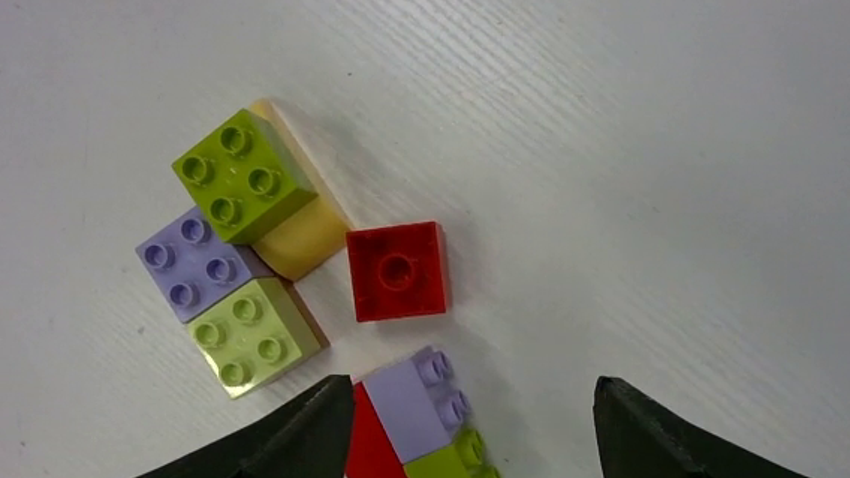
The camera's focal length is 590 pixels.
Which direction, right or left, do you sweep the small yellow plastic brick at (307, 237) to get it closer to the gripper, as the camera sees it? right
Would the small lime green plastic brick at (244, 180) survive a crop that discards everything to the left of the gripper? no
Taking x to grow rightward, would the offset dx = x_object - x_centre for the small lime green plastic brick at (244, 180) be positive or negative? negative
